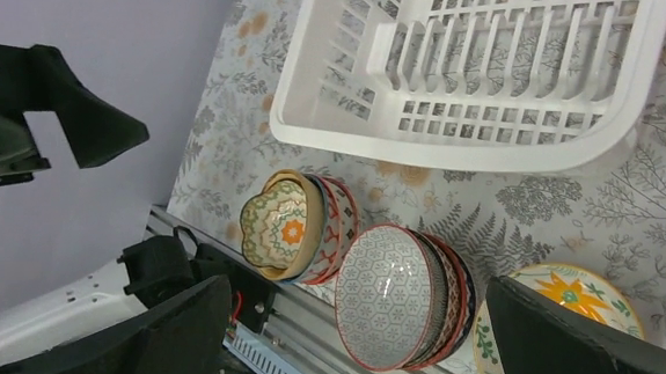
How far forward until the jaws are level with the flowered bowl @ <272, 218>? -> Around 9.5 inches to go.
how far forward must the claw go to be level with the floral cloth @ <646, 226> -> Roughly 5.4 inches ahead of the tips.
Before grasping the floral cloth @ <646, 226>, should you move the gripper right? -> yes
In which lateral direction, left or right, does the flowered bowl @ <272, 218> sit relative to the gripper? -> Easy: left.
